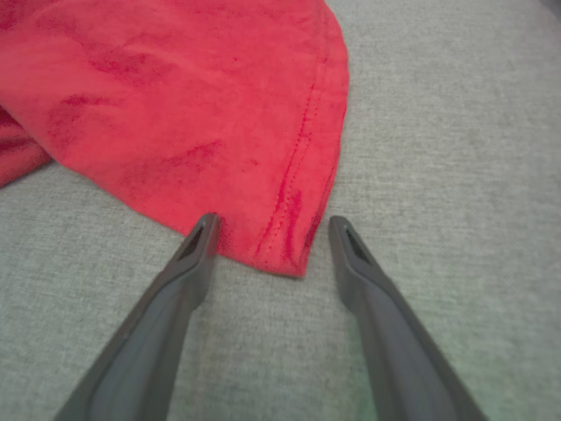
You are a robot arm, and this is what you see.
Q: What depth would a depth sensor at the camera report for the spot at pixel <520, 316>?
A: 3.0 in
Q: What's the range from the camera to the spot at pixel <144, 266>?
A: 3.8 in
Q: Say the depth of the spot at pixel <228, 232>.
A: 4.0 in
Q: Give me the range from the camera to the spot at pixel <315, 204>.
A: 3.9 in
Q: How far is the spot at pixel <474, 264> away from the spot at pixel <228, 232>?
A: 3.1 in
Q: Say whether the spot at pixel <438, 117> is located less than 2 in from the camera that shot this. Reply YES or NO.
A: NO
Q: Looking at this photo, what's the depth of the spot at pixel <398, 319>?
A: 2.6 in
